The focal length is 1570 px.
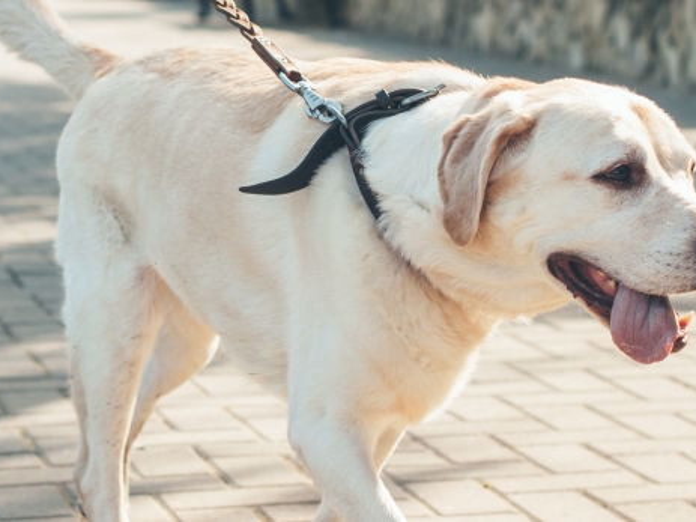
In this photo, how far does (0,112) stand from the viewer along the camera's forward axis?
1113 cm

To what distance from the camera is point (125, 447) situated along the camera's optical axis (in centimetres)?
331

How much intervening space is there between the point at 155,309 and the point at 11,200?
468cm

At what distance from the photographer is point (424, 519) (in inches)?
136

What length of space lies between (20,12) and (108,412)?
36.0 inches

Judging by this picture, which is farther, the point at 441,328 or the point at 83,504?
the point at 83,504

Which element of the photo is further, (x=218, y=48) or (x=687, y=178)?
(x=218, y=48)

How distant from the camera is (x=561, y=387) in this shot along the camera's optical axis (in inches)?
185

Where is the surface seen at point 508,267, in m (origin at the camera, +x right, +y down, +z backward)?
(0.26, 0.01, -2.53)

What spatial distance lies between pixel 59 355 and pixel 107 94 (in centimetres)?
178

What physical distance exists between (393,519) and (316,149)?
0.62 m

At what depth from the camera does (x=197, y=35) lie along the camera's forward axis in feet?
57.3

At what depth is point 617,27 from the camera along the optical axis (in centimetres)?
1409

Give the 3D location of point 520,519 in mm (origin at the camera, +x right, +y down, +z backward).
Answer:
(379, 569, -3492)

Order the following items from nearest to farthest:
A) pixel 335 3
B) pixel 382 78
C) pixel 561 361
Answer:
pixel 382 78, pixel 561 361, pixel 335 3

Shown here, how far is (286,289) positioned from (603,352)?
8.49 ft

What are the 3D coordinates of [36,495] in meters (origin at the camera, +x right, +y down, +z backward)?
(-0.70, 0.53, -3.48)

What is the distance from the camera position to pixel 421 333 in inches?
102

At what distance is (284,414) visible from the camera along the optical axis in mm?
4249

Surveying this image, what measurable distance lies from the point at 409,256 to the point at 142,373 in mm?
922

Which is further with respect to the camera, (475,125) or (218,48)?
(218,48)

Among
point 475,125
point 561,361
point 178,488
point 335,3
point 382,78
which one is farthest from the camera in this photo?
point 335,3

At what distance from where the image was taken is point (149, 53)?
330 centimetres
